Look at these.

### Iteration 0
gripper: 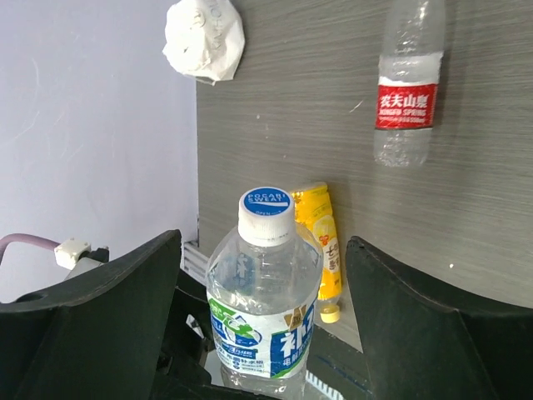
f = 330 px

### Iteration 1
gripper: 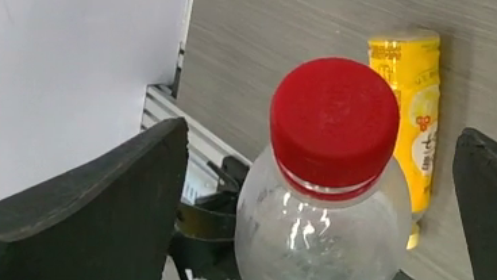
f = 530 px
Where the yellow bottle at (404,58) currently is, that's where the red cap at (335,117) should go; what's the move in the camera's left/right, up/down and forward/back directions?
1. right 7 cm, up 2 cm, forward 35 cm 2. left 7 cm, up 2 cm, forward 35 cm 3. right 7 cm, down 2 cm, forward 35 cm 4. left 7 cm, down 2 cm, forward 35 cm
1
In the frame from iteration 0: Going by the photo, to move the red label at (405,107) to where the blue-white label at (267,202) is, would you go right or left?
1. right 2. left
2
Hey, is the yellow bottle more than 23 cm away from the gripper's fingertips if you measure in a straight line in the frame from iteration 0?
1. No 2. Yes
2
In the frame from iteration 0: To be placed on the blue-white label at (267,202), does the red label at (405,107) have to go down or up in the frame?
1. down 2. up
1
